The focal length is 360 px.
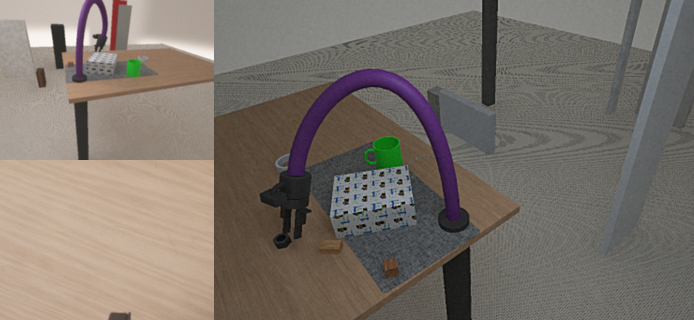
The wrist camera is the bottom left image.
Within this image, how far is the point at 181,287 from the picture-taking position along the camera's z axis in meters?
0.169

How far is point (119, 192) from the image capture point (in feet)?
0.601

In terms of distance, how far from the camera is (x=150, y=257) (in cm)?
17.4

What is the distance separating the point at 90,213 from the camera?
184 millimetres

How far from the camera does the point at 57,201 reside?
7.40 inches

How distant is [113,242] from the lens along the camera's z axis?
17.9 cm

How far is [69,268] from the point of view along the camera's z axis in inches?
7.08
